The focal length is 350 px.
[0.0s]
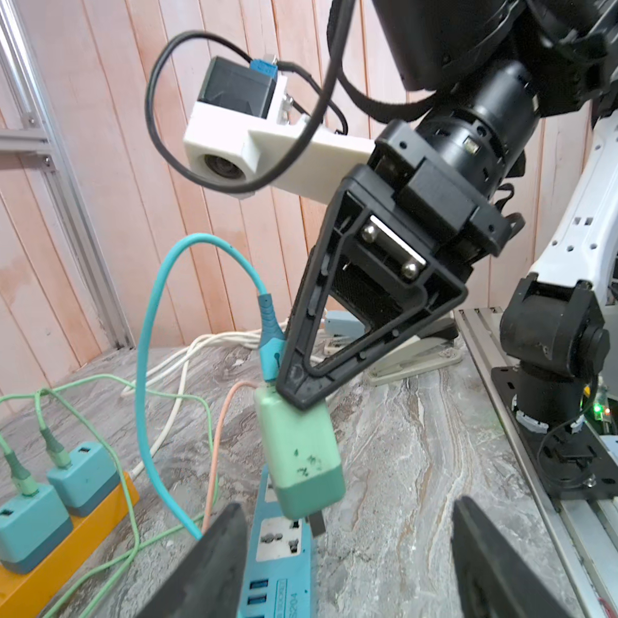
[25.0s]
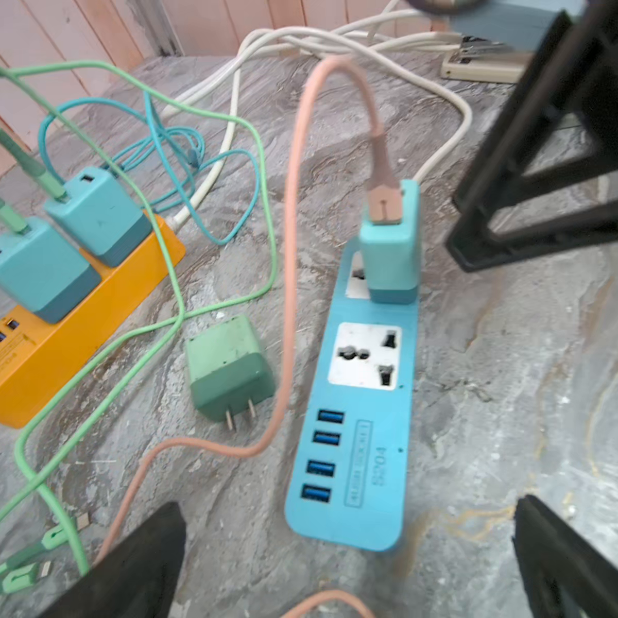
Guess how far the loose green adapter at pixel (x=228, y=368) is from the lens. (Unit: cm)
18.4 cm
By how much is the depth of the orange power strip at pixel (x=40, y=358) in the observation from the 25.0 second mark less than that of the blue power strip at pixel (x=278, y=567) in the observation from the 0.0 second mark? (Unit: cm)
4.1 cm
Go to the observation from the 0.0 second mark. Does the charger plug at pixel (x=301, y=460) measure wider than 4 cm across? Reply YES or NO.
NO
